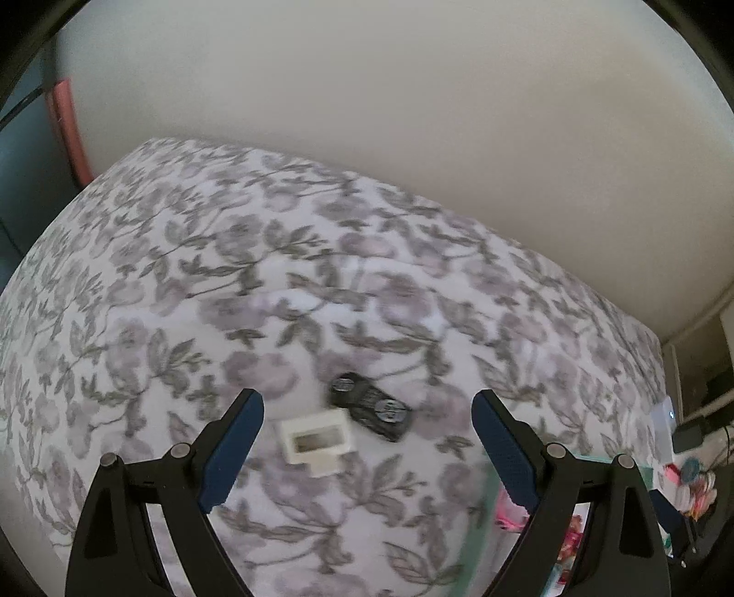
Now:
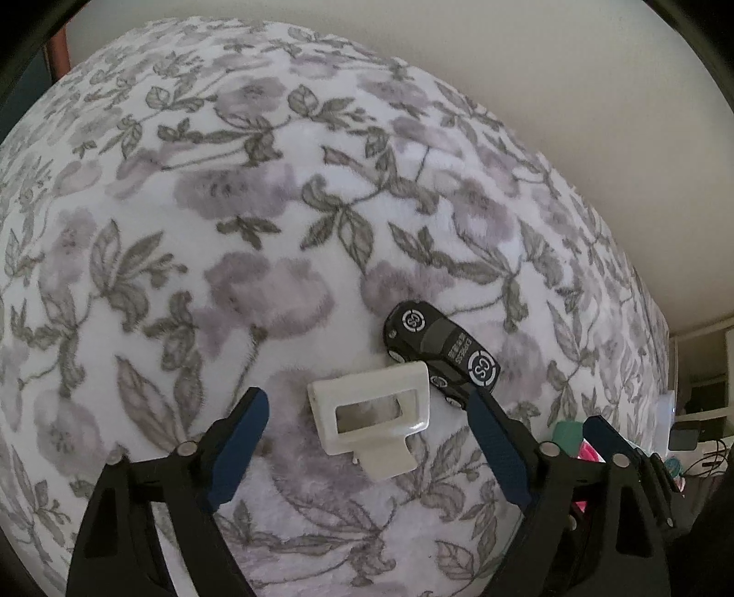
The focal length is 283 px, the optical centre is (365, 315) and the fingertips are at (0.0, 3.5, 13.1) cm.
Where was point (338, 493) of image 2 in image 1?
[303, 496]
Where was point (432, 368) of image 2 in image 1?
[356, 413]
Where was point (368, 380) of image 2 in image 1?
[312, 419]
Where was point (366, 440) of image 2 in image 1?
[313, 456]
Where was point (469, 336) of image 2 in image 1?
[376, 390]
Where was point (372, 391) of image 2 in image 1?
[315, 426]
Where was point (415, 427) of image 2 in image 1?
[344, 448]
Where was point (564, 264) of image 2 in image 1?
[488, 322]
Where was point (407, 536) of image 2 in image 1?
[359, 535]
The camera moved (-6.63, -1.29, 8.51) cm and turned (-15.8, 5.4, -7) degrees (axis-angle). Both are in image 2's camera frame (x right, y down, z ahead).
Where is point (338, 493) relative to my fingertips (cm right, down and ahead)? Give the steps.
Same point in image 1: (303, 496)
Lens distortion: too large to triangulate
Estimated depth: about 12.5 cm
Right of the camera: about -1.4 cm
Down from the camera: about 9.2 cm
From the fingertips = (right, down, depth) - fingertips = (-1.4, 9.2, 12.5) - (0.0, 3.5, 13.1) = (-1.4, 5.7, -0.6) cm
Would closing now pinch that exact spot? no
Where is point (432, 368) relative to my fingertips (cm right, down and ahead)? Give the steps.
Same point in image 1: (356, 413)
Lens distortion: small
Corrected for the turn = (356, 413) rotated by (15.8, -5.4, 7) degrees = (323, 329)
Parallax in x = 323 - 432 = -109 px
Pixels from centre = 323 - 365 = -42 px
Depth = (focal length * move right - pixels from centre * move ahead) / parallax = (283 * (-6.63) - (-42) * 8.51) / (-109) = (-1876.29 - (-357.42)) / (-109) = -1518.87 / (-109) = 13.9 cm
Right of the camera = (x - centre x) * depth / focal length = (432 - 365) * 13.9 / 283 = 3.3 cm
Down from the camera = (y - centre y) * depth / focal length = (368 - 315) * 13.9 / 283 = 2.6 cm
From the fingertips = (right, down, depth) - fingertips = (3.3, 2.6, 13.9) - (0.0, 3.5, 13.1) = (3.3, -0.9, 0.8) cm
Would closing now pinch that exact spot? maybe
